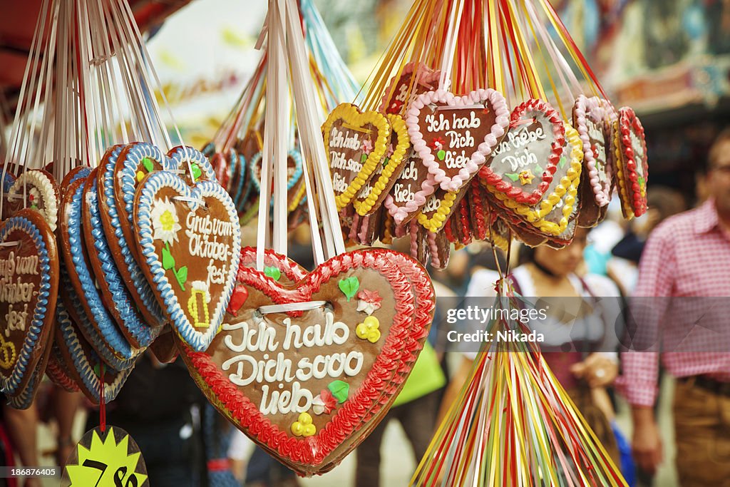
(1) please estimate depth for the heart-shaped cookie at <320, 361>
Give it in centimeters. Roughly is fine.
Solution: approx. 107cm
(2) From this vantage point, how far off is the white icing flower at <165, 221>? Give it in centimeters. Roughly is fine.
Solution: approx. 101cm
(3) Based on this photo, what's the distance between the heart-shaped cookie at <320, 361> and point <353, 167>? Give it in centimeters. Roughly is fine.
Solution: approx. 29cm
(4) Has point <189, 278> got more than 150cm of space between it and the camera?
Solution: no
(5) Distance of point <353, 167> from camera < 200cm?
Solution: yes
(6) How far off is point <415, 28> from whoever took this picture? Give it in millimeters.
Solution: approx. 1361mm
